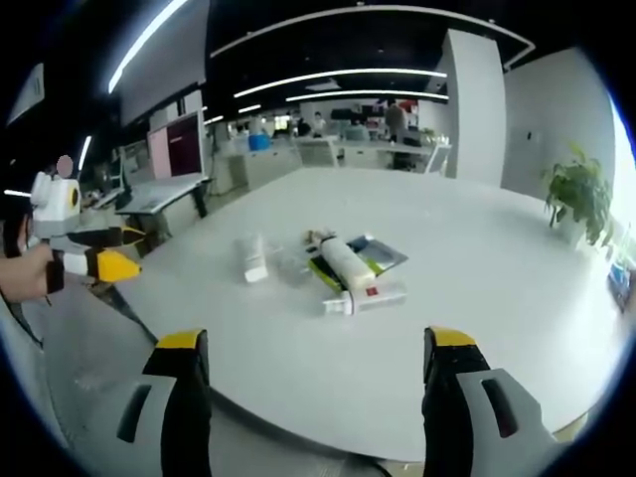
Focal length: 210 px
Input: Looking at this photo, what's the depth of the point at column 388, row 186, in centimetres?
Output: 82.1
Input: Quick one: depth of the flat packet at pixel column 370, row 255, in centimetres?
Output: 39.8
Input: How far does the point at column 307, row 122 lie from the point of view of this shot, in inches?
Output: 189.6
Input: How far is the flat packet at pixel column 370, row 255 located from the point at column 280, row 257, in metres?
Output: 0.179
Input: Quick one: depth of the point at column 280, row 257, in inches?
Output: 16.8
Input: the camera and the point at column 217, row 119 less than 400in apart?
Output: yes
